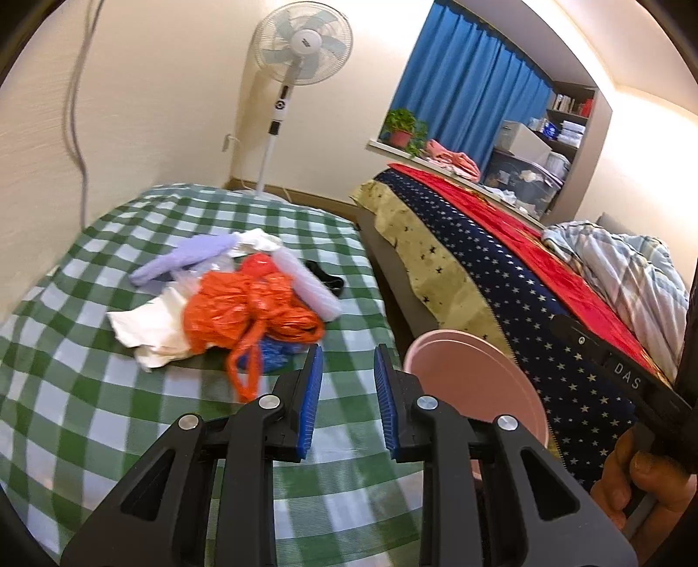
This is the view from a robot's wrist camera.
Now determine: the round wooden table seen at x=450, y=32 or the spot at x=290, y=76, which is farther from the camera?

not in the image

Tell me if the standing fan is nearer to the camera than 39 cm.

no

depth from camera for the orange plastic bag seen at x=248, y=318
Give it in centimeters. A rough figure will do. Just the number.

21

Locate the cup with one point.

not in this picture

